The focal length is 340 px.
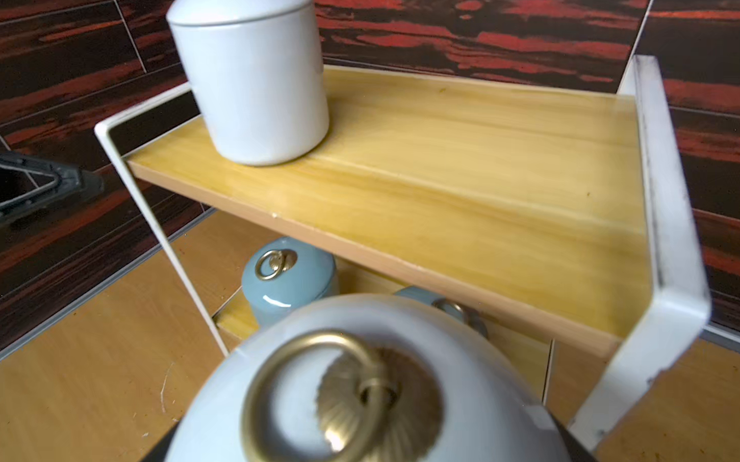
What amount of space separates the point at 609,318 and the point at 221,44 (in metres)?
0.187

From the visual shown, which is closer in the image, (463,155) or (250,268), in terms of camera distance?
(463,155)

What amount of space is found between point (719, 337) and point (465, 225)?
0.538 metres

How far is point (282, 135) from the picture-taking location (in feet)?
0.616

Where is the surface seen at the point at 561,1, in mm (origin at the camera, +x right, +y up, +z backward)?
(209, 236, -373)

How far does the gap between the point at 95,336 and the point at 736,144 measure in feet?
2.827

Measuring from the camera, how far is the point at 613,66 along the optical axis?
1.259 ft

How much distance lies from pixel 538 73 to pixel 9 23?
71.9cm

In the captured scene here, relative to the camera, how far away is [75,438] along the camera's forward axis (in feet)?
1.392

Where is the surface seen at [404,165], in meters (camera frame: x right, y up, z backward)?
(0.019, 0.036, -0.196)

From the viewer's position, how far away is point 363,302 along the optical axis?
82 millimetres

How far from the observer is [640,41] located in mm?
359

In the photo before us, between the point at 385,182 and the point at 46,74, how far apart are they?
622 millimetres

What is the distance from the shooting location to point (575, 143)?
201 mm

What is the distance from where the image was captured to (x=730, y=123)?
1.186ft

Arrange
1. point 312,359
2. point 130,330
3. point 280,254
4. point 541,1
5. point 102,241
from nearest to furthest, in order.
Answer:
point 312,359, point 280,254, point 541,1, point 130,330, point 102,241

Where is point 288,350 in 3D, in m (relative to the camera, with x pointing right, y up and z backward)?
(-0.016, -0.022, -0.067)

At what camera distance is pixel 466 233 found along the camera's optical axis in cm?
15.6

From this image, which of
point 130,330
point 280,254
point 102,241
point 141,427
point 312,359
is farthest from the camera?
point 102,241

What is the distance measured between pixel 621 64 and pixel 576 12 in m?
0.073

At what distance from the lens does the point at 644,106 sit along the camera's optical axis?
0.567ft

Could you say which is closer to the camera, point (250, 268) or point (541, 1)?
point (250, 268)
